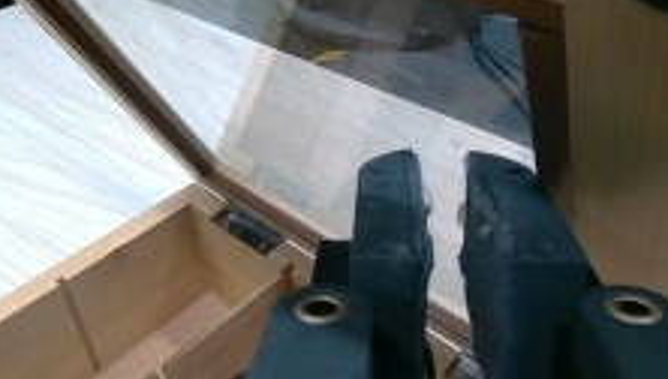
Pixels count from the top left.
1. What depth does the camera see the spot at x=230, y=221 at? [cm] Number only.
31.5
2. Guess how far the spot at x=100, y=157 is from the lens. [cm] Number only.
48.1
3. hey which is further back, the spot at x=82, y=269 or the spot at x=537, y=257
spot at x=82, y=269
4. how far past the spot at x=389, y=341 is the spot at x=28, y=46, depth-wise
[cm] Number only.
53.6
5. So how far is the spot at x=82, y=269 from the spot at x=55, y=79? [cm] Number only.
32.7
